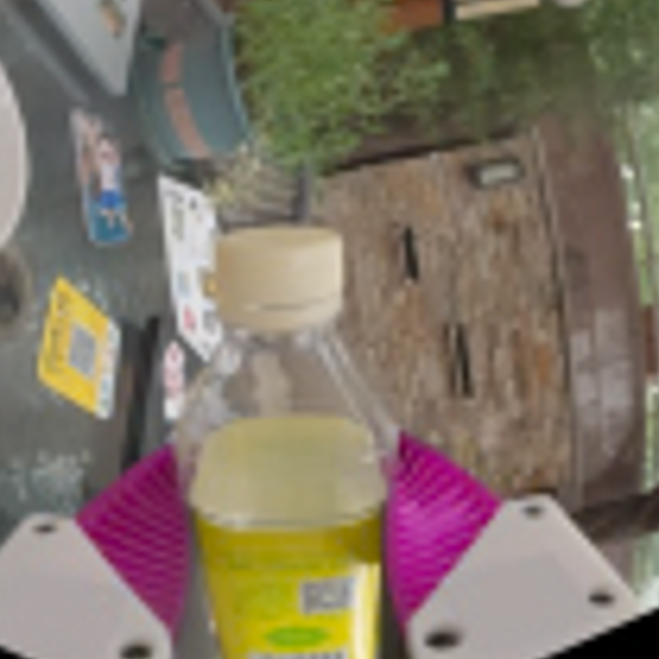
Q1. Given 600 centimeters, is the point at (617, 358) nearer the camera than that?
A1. yes

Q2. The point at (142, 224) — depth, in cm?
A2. Maybe 48.9 centimeters.

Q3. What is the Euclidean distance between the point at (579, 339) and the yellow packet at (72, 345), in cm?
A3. ~339.2 centimeters

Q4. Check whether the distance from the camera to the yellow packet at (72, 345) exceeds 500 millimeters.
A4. no

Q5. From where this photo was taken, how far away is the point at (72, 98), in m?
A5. About 0.378 meters.

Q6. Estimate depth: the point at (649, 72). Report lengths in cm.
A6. Approximately 234.3 centimeters.

